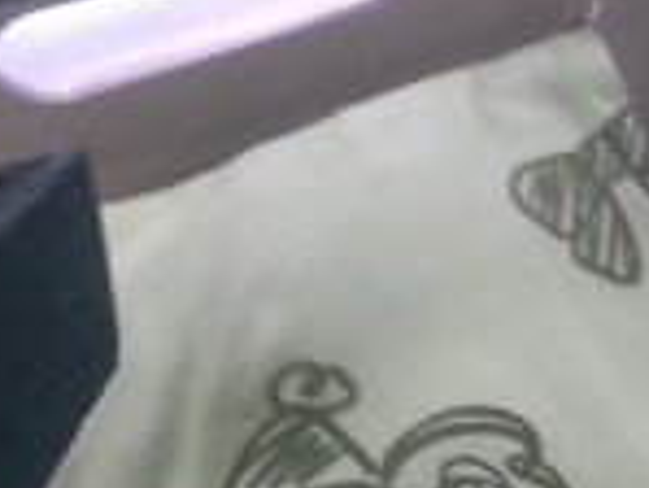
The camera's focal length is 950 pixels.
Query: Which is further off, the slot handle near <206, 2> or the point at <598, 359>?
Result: The slot handle near <206, 2> is further away.
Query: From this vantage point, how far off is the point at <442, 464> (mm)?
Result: Roughly 164 millimeters.
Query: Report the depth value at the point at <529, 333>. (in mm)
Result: I'd say 174 millimeters.
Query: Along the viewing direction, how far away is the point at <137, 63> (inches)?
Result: Roughly 7.5 inches from the viewpoint.
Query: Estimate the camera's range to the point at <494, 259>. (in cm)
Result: That's 18.0 centimeters.
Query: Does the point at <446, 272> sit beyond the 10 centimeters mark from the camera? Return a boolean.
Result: True
